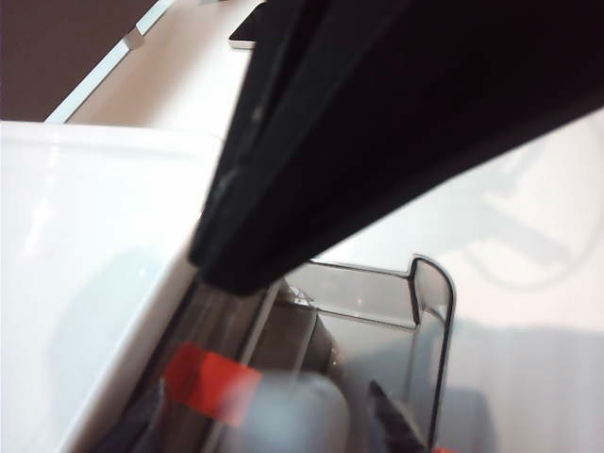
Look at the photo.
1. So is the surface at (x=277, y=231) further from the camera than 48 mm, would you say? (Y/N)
Y
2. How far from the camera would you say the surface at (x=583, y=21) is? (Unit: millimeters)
about 64 mm
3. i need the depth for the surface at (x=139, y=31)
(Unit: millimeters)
about 532 mm
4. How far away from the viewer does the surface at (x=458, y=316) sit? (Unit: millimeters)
about 241 mm
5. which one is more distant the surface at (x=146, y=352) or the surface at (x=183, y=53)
the surface at (x=183, y=53)
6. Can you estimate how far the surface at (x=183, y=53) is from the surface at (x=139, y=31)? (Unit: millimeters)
about 80 mm
